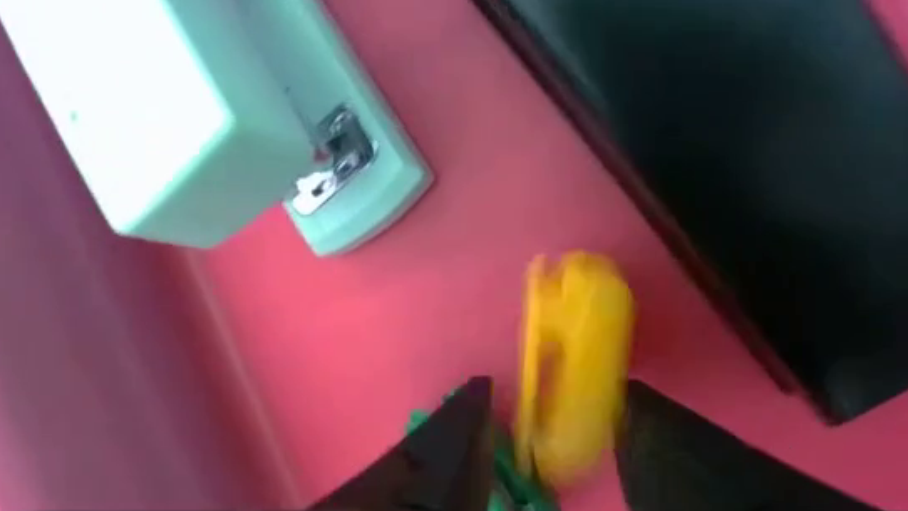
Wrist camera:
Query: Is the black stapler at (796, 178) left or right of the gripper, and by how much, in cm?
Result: The sideways correction needed to align the end effector with the black stapler at (796, 178) is 2.3 cm right.
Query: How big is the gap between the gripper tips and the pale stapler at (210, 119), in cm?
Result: Measured at the fingertips, my distance to the pale stapler at (210, 119) is 7.5 cm.
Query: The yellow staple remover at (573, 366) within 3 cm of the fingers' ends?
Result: yes
